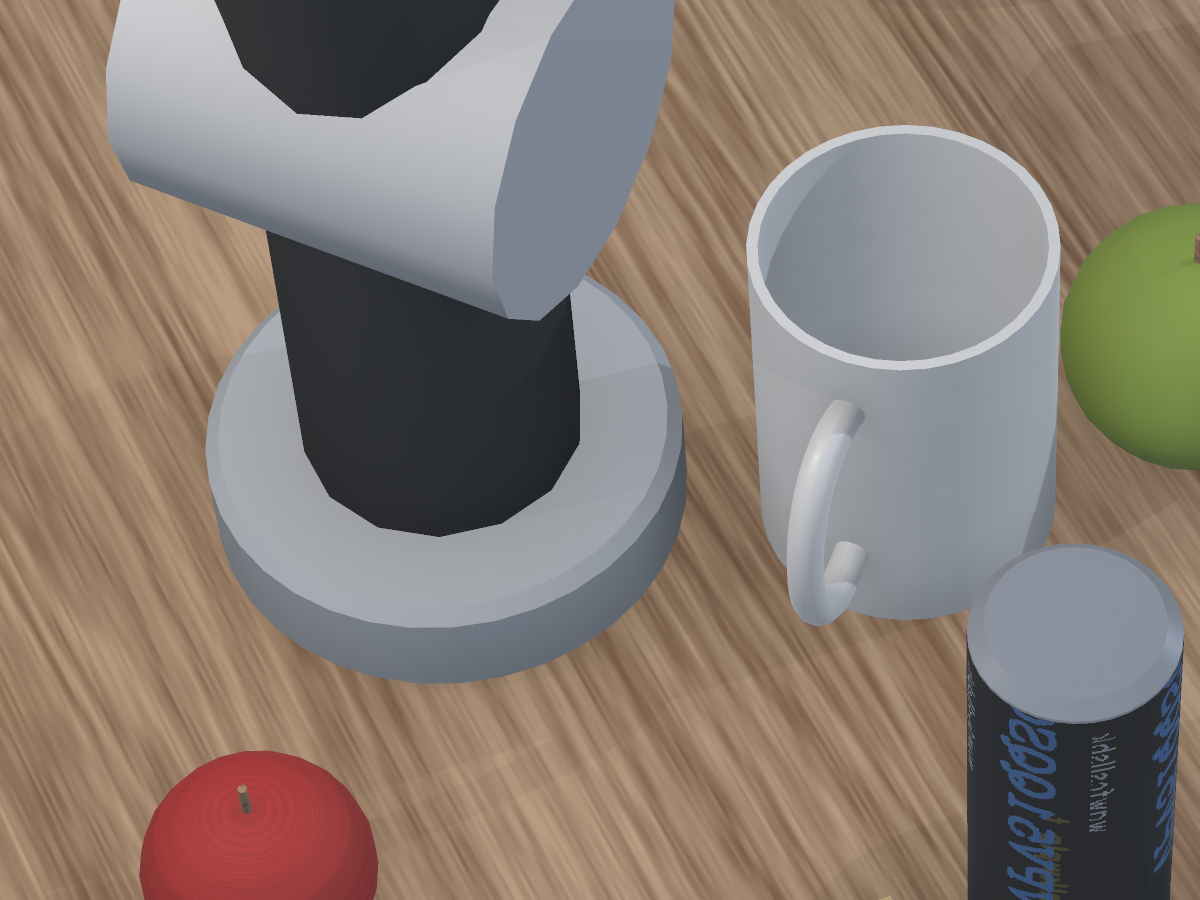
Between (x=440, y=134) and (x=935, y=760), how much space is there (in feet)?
0.826

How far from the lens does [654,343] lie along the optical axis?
4.823 ft

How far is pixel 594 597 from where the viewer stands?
56.42 inches

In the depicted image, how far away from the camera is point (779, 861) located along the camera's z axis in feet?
4.610

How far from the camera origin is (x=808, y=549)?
137.2cm

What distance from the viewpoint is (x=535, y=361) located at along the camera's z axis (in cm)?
139.2

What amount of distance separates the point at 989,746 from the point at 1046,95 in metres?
0.316

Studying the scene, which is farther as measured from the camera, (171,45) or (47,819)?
(47,819)

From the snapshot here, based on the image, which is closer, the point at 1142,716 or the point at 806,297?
the point at 1142,716

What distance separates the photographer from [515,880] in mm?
1406

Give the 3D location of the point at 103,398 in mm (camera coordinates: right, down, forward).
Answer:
(-143, -15, 1511)

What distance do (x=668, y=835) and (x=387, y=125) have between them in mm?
235

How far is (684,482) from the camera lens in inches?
57.68

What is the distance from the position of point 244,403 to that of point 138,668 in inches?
3.13

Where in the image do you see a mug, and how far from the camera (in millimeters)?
(912, 436), 1381 millimeters

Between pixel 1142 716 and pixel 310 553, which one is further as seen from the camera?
pixel 310 553

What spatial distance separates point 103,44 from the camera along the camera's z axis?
1.592m

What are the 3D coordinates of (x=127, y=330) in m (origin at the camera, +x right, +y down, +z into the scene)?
(-0.137, -0.035, 1.526)
